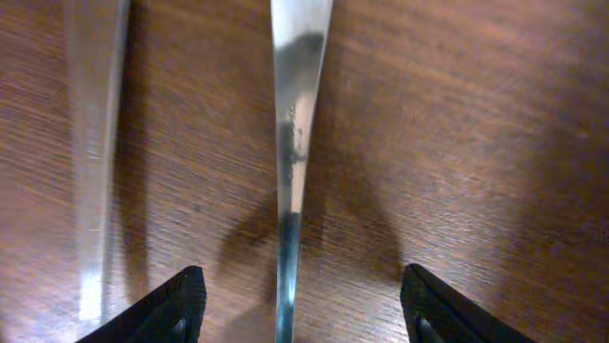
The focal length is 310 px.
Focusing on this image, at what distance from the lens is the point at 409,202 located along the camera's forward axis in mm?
104

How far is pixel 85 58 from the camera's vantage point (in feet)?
0.35

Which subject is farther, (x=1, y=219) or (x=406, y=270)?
(x=1, y=219)

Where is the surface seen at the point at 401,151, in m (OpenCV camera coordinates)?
(0.032, -0.007, 0.103)

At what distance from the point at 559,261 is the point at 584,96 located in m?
0.05

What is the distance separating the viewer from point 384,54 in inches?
3.99

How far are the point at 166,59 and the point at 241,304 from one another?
0.09 meters

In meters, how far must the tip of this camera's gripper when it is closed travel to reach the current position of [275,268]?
0.01

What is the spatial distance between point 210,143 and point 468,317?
0.09m

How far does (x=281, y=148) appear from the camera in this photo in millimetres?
101

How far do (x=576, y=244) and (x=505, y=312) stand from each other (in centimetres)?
3.1

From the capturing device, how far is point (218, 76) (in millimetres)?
105

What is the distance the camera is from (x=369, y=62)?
0.10 metres

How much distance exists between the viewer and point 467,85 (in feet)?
0.33

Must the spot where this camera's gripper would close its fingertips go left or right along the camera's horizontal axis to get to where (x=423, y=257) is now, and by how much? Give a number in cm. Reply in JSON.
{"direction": "right", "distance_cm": 4.1}

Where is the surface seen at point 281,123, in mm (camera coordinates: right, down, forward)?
(-8, -16, 100)

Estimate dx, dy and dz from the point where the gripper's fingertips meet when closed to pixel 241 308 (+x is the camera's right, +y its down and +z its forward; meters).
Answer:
(-0.022, 0.014, 0.012)

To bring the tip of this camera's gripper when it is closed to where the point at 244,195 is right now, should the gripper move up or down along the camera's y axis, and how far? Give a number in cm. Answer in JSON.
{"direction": "up", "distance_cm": 2.6}

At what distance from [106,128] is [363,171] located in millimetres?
90

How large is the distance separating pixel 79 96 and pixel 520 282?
0.16m

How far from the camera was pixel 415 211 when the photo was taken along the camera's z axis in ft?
0.34

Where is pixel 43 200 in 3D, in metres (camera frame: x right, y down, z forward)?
(-0.095, 0.010, 0.110)

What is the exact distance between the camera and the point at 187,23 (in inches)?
4.11
